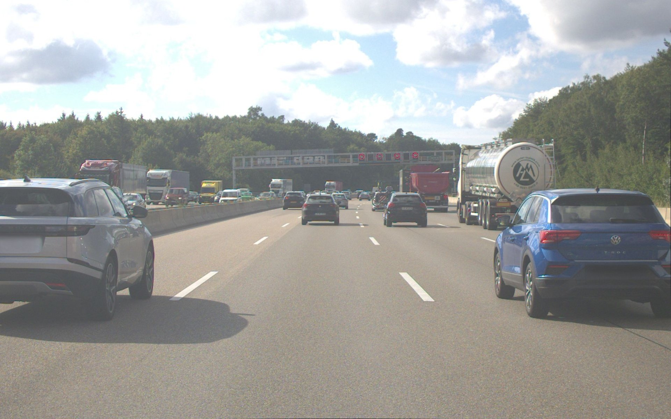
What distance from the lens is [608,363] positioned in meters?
10.7

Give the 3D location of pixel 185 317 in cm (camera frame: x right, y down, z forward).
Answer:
(-178, 134, 1444)

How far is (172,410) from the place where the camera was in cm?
834

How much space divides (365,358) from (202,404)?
2.80 meters

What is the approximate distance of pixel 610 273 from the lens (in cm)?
1237

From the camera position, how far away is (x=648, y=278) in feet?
40.1

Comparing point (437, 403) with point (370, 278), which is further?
point (370, 278)

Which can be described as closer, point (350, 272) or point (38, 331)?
point (38, 331)

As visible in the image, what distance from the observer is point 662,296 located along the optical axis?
12286mm

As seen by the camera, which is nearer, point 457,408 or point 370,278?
point 457,408

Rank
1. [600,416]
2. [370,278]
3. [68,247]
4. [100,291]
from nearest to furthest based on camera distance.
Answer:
[600,416] → [68,247] → [100,291] → [370,278]

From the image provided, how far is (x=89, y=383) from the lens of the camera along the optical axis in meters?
9.51

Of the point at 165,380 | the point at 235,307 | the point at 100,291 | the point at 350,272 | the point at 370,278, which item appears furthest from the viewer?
the point at 350,272

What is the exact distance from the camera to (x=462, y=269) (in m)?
23.5

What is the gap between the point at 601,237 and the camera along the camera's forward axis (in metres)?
12.5

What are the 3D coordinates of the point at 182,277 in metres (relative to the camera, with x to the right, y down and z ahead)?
(-2.64, 1.26, 20.89)

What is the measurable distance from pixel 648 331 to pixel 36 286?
258 inches

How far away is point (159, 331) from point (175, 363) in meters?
2.29

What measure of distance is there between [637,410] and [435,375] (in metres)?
2.03

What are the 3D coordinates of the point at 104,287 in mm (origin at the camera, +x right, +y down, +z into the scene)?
(-2452, 880, 12817)

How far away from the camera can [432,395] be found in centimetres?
906

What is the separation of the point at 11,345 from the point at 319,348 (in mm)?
3048

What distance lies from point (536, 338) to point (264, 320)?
11.0 ft
